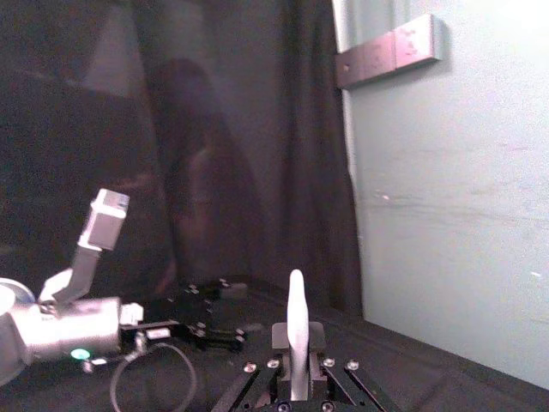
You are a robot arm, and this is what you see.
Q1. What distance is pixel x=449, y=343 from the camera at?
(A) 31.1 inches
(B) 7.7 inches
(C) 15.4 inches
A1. (A) 31.1 inches

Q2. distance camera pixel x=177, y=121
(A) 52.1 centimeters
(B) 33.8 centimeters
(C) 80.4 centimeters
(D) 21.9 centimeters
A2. (C) 80.4 centimeters

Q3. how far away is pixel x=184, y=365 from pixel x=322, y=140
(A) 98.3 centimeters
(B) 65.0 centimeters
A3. (B) 65.0 centimeters

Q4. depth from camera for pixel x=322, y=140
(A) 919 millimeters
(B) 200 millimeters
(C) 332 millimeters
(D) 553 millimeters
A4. (A) 919 millimeters

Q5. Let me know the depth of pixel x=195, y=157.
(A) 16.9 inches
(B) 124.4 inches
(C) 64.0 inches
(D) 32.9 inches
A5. (D) 32.9 inches

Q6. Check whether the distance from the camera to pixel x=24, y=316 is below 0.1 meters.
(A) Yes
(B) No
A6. (B) No

